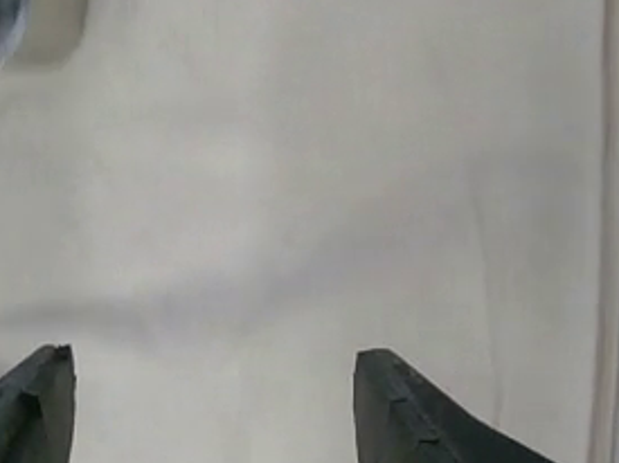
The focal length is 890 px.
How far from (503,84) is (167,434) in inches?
7.73

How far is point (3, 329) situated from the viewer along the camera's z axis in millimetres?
411

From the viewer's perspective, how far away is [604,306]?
0.299 meters

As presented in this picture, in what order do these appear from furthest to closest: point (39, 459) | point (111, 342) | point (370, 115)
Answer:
point (111, 342)
point (370, 115)
point (39, 459)

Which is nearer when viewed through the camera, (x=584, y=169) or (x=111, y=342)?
(x=584, y=169)

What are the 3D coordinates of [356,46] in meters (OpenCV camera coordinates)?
(0.017, -0.070, 0.336)

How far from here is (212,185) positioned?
14.22 inches

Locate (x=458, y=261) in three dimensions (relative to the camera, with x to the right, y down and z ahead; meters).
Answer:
(0.052, 0.011, 0.319)

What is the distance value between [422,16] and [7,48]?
0.177m

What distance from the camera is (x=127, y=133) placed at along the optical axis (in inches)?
14.96

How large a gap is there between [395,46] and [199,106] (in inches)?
3.41

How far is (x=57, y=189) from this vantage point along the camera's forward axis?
39.7 centimetres

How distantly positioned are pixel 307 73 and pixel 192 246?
85 millimetres

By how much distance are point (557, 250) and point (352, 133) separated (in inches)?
3.39

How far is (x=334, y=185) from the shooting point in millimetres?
339

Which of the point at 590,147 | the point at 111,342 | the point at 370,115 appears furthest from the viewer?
the point at 111,342

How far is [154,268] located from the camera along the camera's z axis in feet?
1.225

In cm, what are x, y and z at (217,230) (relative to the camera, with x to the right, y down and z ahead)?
(-3.8, 0.0, 36.1)

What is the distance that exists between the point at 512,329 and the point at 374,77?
10.4 centimetres

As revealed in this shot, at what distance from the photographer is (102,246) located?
1.265 ft

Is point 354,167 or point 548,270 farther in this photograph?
point 354,167

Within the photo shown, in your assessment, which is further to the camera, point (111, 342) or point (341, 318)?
point (111, 342)

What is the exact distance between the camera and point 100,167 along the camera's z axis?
0.386 metres
